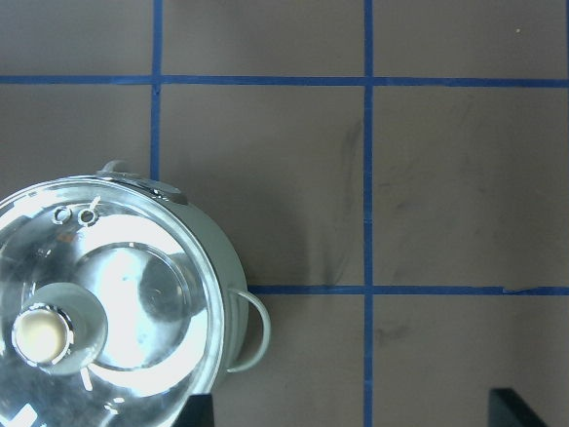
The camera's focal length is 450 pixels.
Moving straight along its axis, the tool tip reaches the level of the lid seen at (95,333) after 18 centimeters.
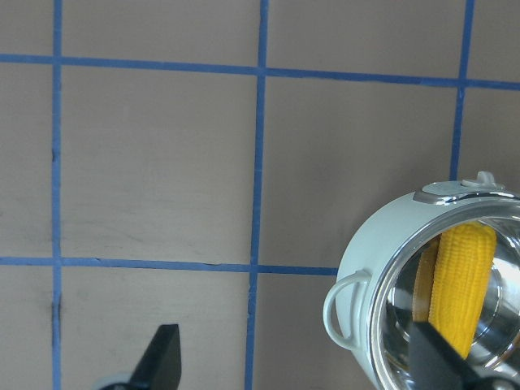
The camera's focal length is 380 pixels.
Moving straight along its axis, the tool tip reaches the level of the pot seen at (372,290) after 18 centimeters.
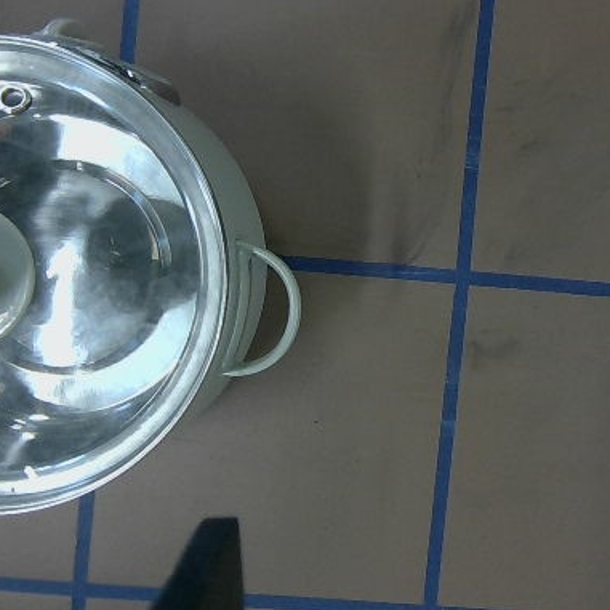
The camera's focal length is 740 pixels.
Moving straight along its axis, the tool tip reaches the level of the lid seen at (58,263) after 24 centimeters.
